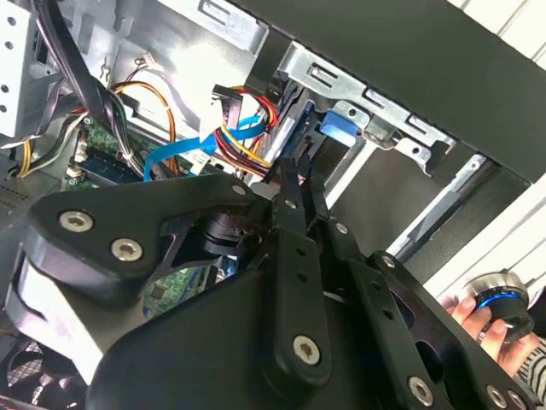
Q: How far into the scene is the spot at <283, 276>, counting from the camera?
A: 3.1 inches
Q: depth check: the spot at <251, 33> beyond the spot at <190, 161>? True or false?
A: False
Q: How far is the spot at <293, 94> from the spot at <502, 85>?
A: 4.4 inches
